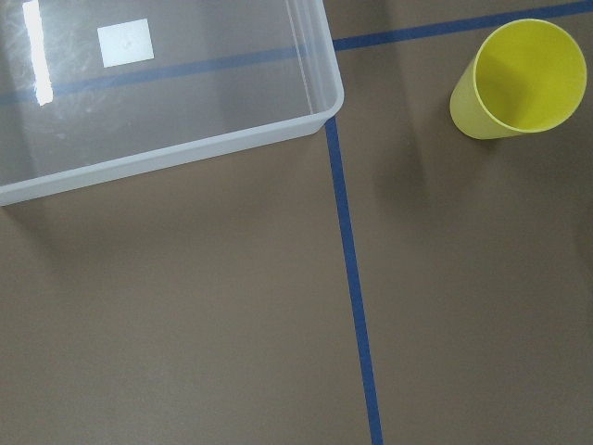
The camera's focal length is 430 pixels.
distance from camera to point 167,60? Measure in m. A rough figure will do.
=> 0.37 m
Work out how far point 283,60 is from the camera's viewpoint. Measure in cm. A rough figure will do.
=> 37 cm
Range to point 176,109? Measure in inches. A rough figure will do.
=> 15 in
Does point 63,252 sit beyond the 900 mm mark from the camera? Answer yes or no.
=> no
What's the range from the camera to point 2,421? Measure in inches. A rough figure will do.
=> 15 in
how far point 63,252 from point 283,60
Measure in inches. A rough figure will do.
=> 10 in
